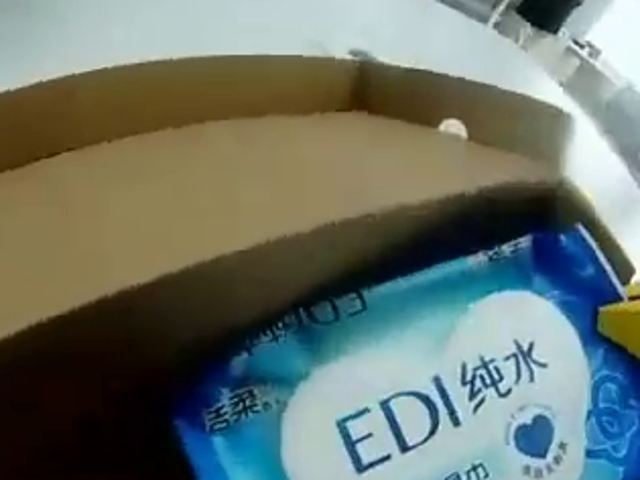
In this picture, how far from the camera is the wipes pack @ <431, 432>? 11 centimetres
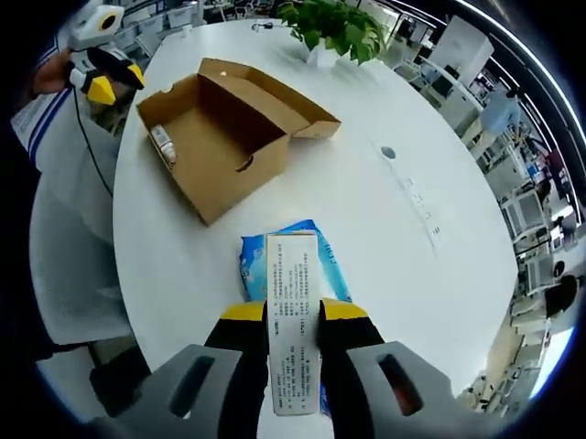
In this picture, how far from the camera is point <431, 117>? 56 centimetres
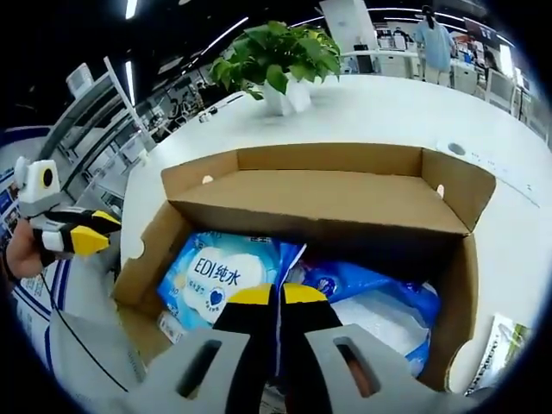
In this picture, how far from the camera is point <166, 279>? 18 centimetres
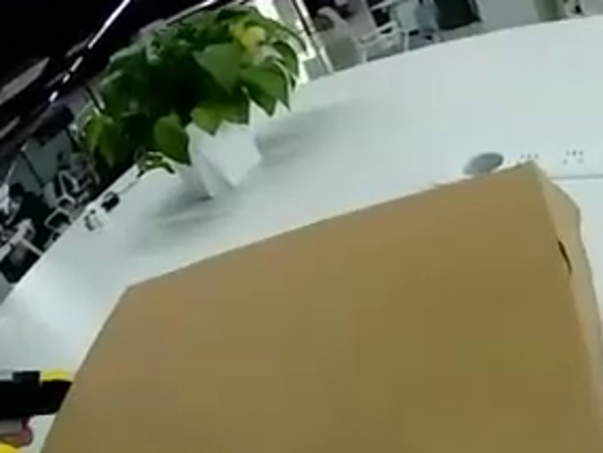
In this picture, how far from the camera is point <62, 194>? 522 centimetres
